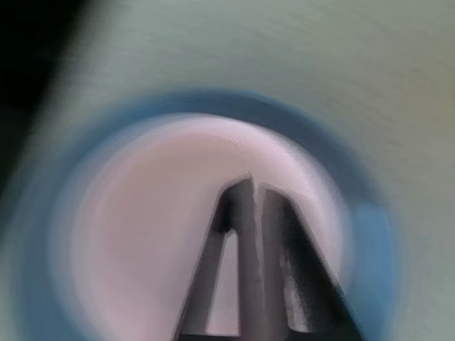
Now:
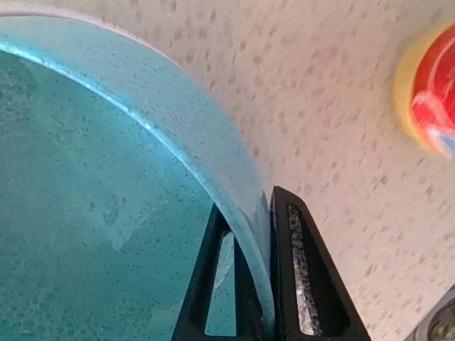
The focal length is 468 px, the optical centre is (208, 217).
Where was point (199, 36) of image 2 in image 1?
[302, 71]
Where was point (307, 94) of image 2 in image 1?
[389, 108]
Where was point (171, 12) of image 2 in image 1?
[284, 56]
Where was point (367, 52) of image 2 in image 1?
[433, 70]
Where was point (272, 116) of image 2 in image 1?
[363, 127]
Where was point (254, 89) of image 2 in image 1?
[348, 108]
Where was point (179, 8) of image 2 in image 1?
[287, 53]
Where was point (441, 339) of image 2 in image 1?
out of view
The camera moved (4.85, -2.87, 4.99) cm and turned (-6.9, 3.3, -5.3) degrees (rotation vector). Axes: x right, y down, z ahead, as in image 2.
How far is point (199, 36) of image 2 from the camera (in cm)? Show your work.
In image 1: (302, 71)
Lens distortion: small
Without the rotation = (302, 71) rotated by (6.9, -3.3, 5.3) degrees = (294, 17)
Parallax in x = 294 − 199 = 95 px
Pixels from centre = 294 − 208 = 86 px
Depth = (focal length × move right − pixels from centre × move ahead) / parallax = (468 × 4.85 − 86 × 4.99) / 95 = (2269.8 − 429.14) / 95 = 1840.66 / 95 = 19.4 cm
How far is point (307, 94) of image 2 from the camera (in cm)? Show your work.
In image 1: (389, 108)
Lens distortion: small
Without the rotation = (389, 108) rotated by (6.9, -3.3, 5.3) degrees = (376, 66)
Parallax in x = 376 − 307 = 69 px
Pixels from centre = 376 − 208 = 168 px
Depth = (focal length × move right − pixels from centre × move ahead) / parallax = (468 × 4.85 − 168 × 4.99) / 69 = (2269.8 − 838.32) / 69 = 1431.48 / 69 = 20.7 cm
